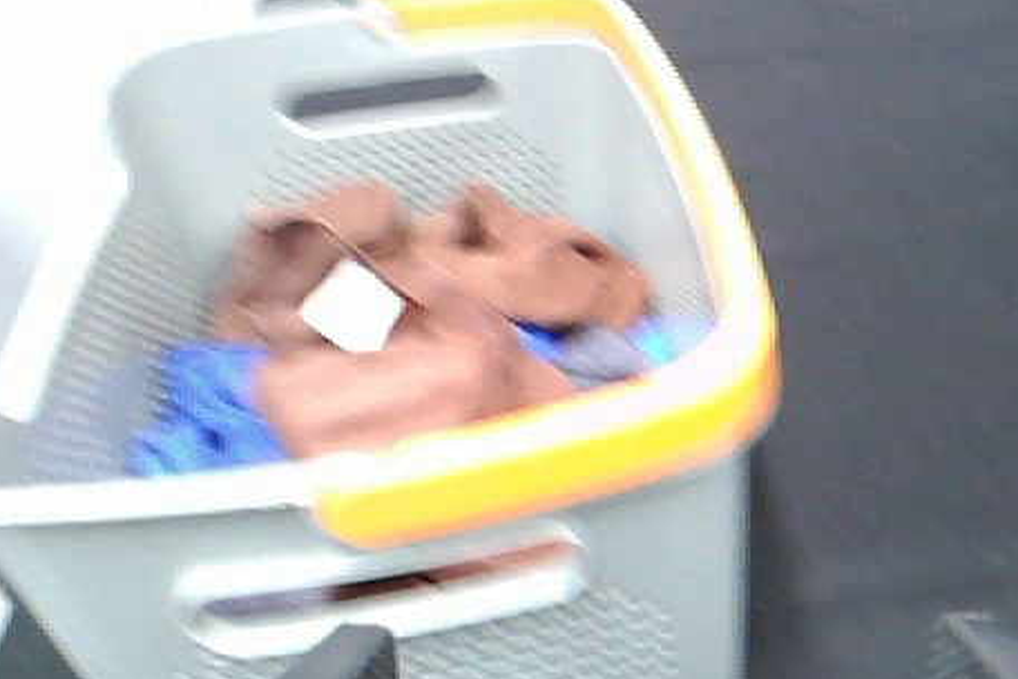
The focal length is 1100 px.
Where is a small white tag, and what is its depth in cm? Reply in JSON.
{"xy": [356, 311], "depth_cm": 47.9}
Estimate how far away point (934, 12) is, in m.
1.022
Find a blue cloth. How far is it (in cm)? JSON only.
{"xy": [210, 425], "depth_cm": 50.6}
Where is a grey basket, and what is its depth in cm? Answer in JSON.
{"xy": [588, 668], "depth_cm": 38.7}
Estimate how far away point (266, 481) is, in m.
0.300
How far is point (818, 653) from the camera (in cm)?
47.9
